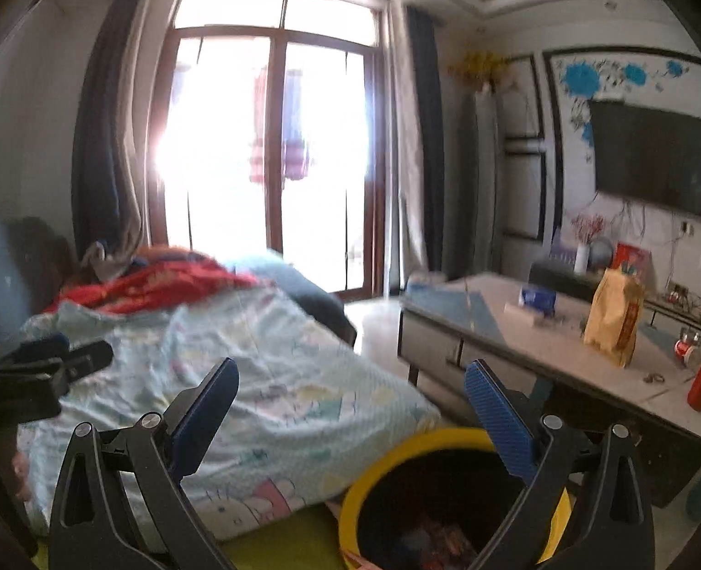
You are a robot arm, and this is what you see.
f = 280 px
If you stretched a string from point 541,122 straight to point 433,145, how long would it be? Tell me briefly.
About 1.0 metres apart.
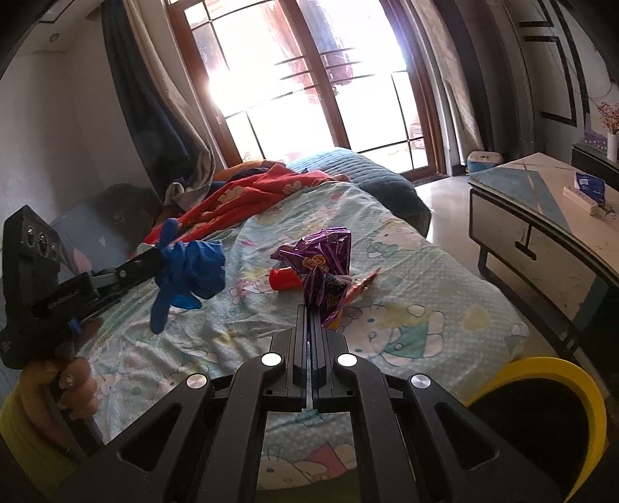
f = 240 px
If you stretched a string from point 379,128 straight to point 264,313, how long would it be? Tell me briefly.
About 1.9 metres apart.
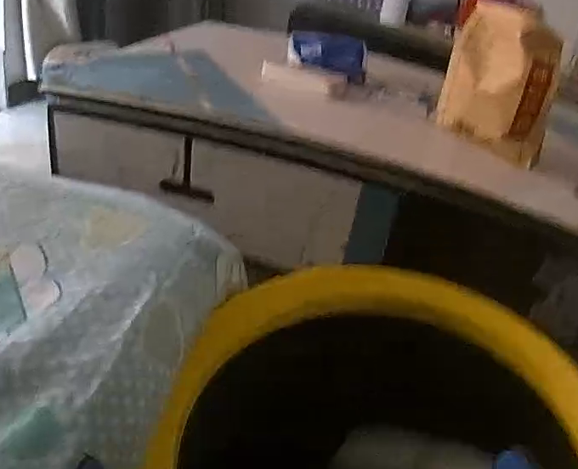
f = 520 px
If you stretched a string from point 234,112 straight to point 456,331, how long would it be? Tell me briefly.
About 0.6 metres apart.
